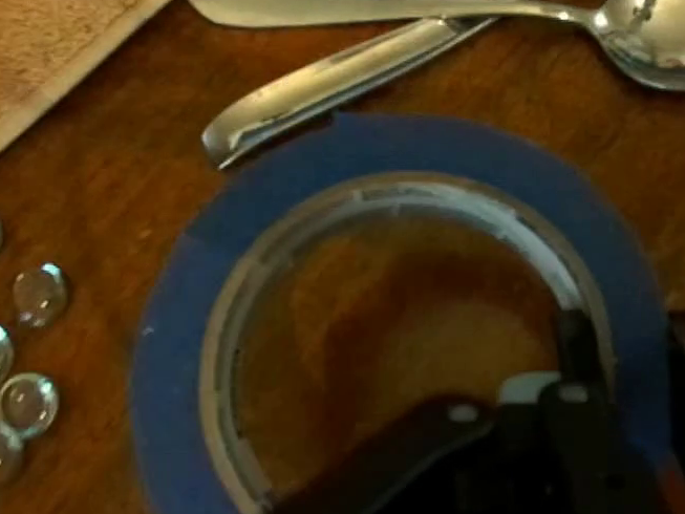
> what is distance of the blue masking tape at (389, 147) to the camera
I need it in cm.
18.0 centimeters
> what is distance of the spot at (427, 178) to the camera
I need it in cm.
17.5 centimeters
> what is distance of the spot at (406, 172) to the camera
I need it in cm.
17.7 centimeters
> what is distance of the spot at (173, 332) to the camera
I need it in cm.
17.8 centimeters
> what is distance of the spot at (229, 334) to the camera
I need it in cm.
17.5 centimeters
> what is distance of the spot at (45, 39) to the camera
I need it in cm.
27.4 centimeters
